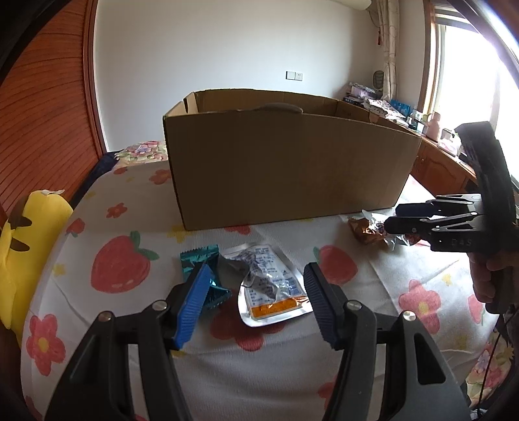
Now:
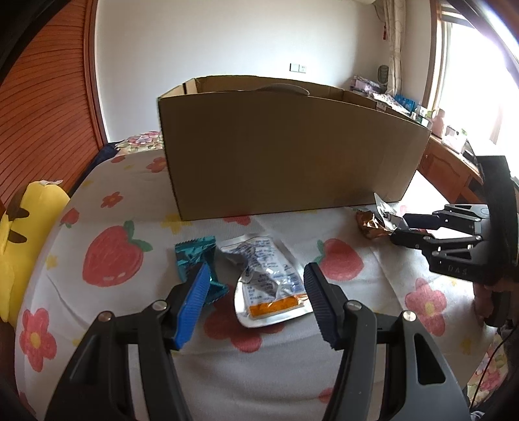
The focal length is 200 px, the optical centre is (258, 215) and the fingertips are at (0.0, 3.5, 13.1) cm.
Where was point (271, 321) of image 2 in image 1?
[272, 321]
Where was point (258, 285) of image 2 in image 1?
[259, 288]
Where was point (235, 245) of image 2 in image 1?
[237, 253]
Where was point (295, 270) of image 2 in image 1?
[293, 275]
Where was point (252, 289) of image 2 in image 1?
[254, 292]
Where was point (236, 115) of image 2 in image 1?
[236, 134]
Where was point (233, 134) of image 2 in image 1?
[234, 152]
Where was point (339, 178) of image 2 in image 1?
[332, 189]
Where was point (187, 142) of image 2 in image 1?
[190, 159]
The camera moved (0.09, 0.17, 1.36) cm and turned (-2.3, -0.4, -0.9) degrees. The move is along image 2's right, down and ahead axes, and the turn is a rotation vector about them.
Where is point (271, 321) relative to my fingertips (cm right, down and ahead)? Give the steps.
Match in image 1: (272, 321)
Lens distortion: too large to triangulate
Estimated depth ≈ 11.5 cm
Right of the camera ≈ 0.8 cm
Down from the camera ≈ 6.8 cm
Offset = (right, down, depth) - fingertips = (0.8, 6.8, 11.5) - (0.0, 3.5, 13.1) = (0.8, 3.3, -1.6) cm
If I closed now, would that point be between the fingertips? no
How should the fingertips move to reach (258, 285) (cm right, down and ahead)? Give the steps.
Match in image 1: (259, 288)
Lens distortion: small
With the camera's turn undone = (259, 288) rotated by (2.3, 0.4, 0.9) degrees = (259, 279)
Shift in y = 279 - 285 = -6 px, too small to triangulate
Estimated depth ≈ 13.2 cm
Right of the camera ≈ 0.0 cm
Down from the camera ≈ 4.9 cm
Offset = (right, down, depth) - fingertips = (0.0, 4.9, 13.2) - (0.0, 3.5, 13.1) = (0.0, 1.4, 0.1) cm
If I closed now, would that point be between the fingertips? maybe
